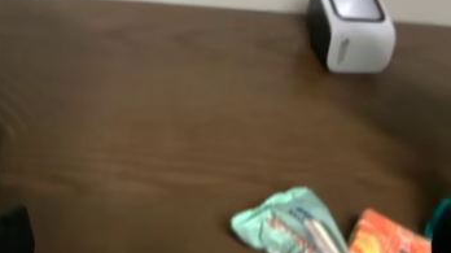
Operator: sideways offset the pale green wipes pack vs gripper
[centimetres] A rough figure will do. Just the number. Use signs: + is right.
Robot: +4
Operator: Forward distance along the gripper's pointing direction, fingertips to the pale green wipes pack in centimetres? A rough figure will do. Just the number.
Robot: 14
